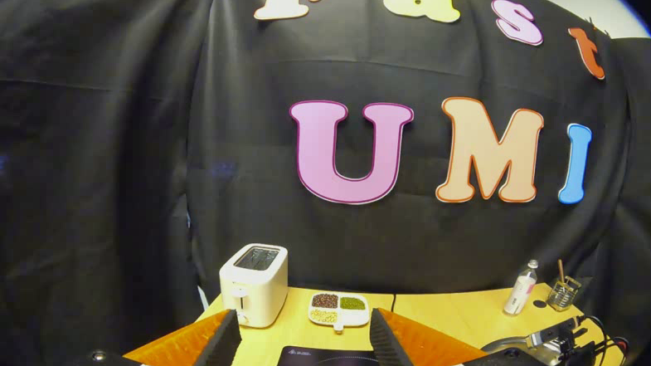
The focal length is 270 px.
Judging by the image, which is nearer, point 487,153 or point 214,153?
point 487,153

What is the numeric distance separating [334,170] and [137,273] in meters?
0.620

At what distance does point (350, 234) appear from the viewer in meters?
0.708

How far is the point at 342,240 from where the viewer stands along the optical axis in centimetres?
71.3

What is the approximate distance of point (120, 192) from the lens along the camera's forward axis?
490 millimetres

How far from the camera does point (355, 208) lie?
0.695 meters

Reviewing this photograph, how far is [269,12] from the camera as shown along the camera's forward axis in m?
0.664

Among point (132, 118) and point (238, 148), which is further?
point (238, 148)

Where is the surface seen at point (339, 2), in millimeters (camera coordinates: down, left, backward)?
(-620, -56, -624)

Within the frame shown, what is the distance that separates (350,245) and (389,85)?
1.628ft

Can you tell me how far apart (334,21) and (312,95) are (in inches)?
10.82

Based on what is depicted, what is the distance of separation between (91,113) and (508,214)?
1096 millimetres

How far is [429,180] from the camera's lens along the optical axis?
0.657m

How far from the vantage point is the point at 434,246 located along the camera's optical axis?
26.91 inches

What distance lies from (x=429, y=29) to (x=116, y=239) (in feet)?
3.374

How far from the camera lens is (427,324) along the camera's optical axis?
54.5cm

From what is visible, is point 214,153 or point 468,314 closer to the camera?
point 468,314

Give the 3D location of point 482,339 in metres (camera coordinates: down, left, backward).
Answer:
(0.417, -0.391, -0.450)

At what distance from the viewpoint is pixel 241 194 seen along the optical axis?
0.734 metres

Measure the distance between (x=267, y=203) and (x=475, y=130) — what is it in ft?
2.019

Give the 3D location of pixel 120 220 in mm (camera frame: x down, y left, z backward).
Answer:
(97, 487, -490)
